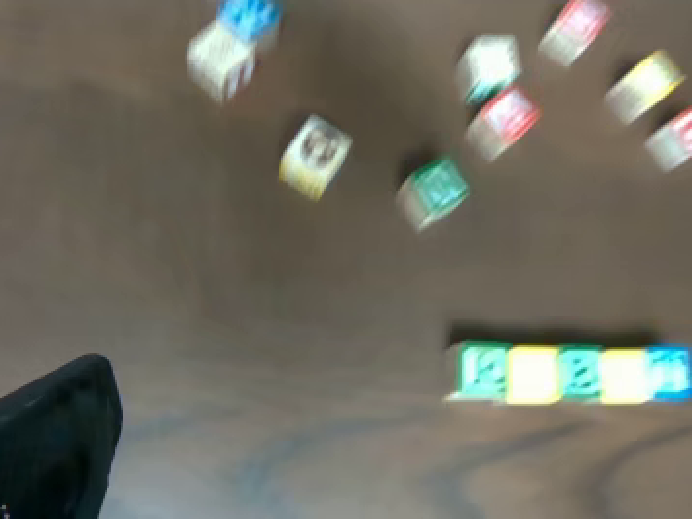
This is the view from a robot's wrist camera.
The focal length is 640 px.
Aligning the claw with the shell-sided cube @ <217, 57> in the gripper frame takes 126 millimetres left and 38 millimetres down.
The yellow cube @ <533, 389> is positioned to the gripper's right.
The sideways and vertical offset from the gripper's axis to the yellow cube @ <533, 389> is 64 millimetres right and 203 millimetres down.
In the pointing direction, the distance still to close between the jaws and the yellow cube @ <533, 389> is 202 millimetres.
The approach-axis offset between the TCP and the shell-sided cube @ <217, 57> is 307 millimetres.
